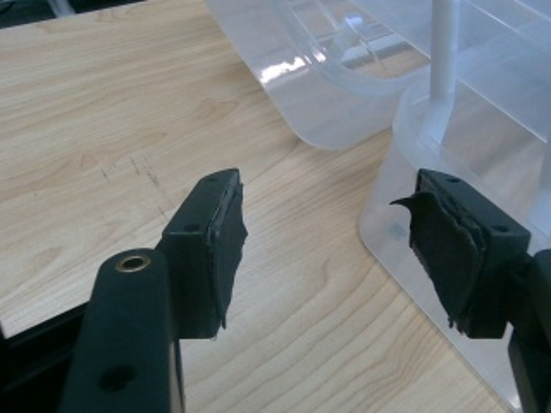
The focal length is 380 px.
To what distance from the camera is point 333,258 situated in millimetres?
241

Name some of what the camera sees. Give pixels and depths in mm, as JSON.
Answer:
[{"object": "desk", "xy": [66, 129], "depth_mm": 288}]

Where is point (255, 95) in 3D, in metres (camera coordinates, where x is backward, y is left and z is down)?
(-0.327, 0.017, -0.097)

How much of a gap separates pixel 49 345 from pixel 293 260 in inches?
6.97

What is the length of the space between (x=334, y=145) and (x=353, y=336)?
0.463 ft

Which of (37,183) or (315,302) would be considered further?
(37,183)

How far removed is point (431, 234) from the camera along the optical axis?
9.7 cm

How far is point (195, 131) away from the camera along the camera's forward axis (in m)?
0.296

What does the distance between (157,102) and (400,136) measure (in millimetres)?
214

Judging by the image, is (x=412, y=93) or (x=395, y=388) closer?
(x=412, y=93)

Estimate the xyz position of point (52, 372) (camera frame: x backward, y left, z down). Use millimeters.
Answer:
(-67, 38, 29)

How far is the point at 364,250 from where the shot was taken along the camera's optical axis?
0.246 metres

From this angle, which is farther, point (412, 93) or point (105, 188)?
point (105, 188)

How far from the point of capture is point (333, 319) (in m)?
0.219

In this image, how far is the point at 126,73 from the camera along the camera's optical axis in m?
0.329

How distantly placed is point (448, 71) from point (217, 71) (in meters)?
0.235

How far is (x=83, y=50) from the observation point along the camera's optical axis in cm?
34.2

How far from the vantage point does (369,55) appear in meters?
0.343
